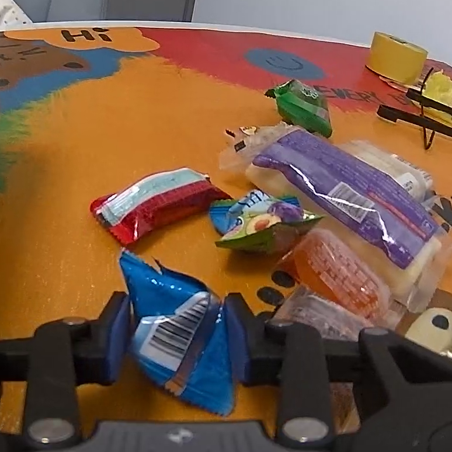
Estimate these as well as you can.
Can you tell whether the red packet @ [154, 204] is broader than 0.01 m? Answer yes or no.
Yes
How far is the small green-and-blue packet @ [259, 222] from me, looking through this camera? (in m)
0.193 m
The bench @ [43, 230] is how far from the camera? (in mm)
206 mm
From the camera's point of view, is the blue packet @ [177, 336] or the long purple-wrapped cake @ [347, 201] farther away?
The long purple-wrapped cake
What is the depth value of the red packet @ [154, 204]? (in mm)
208 mm
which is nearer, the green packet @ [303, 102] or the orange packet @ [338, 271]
The orange packet
